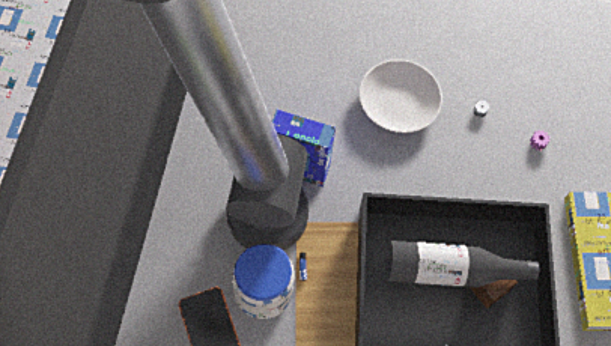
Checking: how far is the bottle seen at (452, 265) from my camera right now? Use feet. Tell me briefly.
Somewhere near 4.0 ft.
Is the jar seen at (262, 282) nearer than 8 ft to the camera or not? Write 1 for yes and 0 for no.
1
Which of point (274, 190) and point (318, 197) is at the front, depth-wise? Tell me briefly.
Should be point (274, 190).
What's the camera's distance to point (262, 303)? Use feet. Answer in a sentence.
It's 4.0 ft away.
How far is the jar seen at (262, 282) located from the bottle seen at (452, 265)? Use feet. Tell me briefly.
roughly 0.9 ft
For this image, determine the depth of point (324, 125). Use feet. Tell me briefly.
Maybe 4.1 ft.
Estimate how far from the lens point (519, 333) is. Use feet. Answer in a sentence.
It's about 4.2 ft away.
